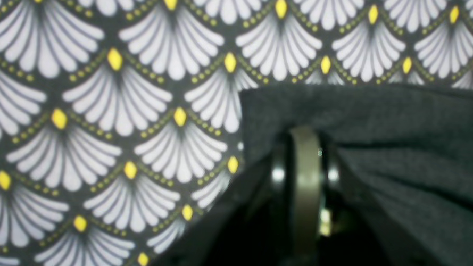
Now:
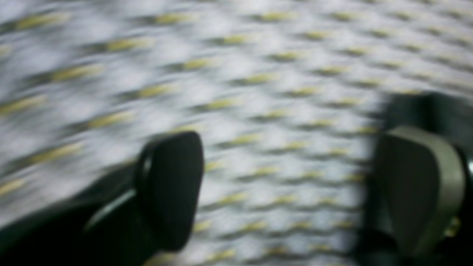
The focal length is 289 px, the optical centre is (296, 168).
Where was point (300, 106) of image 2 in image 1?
[80, 155]
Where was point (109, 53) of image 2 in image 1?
out of view
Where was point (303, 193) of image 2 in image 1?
out of view
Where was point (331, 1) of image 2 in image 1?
out of view
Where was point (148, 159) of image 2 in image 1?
moved
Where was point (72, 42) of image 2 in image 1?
out of view
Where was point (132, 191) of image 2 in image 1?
on the gripper
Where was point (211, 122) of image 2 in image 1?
out of view
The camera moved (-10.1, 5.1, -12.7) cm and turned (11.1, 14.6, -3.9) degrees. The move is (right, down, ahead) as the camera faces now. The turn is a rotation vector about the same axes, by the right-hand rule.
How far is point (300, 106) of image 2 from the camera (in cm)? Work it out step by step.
Match in image 1: (80, 155)
Lens distortion: small
Without the rotation = (80, 155) rotated by (-11.1, -14.6, 3.9) degrees = (-68, 194)
Parallax in x = -68 − 300 = -368 px
Pixels from centre = -68 − 296 = -364 px
Depth = (focal length × move right − pixels from centre × move ahead) ÷ parallax = (289 × (-10.1) − (-364) × (-12.7)) ÷ (-368) = (-2918.9 − 4622.8) ÷ (-368) = -7541.7 ÷ (-368) = 20.5 cm
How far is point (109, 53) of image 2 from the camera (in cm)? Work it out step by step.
Match in image 1: out of view, so can't triangulate
Estimated depth ≈ 15.1 cm
